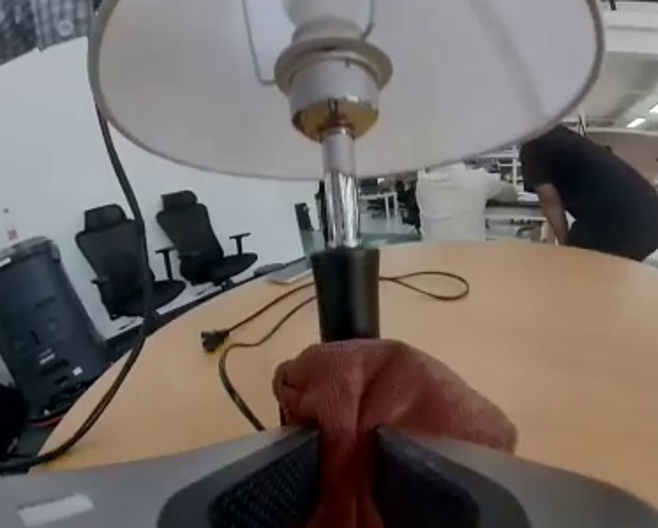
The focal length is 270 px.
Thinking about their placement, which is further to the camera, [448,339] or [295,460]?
[448,339]

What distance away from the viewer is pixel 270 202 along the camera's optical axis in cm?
297.5

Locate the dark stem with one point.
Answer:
[343, 286]

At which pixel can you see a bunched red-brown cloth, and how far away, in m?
(366, 438), 0.092 m

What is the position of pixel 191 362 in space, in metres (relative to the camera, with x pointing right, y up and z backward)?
(-0.171, -0.117, -0.294)

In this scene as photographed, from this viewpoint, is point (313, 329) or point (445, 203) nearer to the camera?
point (313, 329)

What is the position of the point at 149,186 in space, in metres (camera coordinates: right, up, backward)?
(-1.468, 0.660, -1.970)

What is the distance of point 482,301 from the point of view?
31.3cm

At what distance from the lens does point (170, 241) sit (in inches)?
79.67

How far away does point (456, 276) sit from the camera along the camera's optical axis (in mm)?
402

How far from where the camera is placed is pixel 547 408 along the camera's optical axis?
0.447ft

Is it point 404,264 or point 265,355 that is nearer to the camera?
point 265,355

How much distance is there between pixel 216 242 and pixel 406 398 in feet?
8.05

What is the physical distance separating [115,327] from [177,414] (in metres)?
2.31

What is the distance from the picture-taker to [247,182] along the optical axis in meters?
2.73

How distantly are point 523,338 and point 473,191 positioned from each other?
4.020ft

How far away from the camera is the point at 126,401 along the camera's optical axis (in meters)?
0.23

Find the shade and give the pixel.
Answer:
(498,32)

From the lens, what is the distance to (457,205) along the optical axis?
1.27 meters

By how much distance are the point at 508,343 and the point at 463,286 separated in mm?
153
